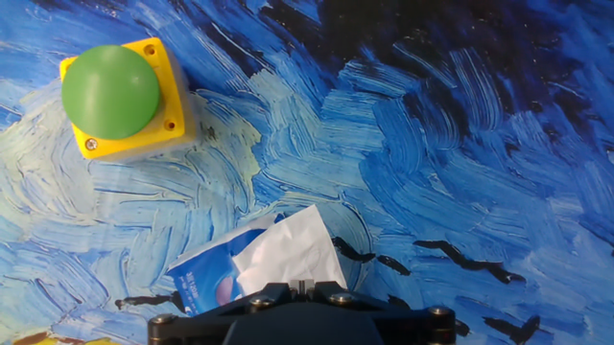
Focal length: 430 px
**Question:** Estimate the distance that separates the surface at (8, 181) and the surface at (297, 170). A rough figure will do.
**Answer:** 229 mm

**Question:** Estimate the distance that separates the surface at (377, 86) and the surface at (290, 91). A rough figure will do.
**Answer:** 73 mm

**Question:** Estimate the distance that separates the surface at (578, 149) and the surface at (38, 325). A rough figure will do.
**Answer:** 460 mm

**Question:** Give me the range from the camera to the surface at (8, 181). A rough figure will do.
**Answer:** 344 mm

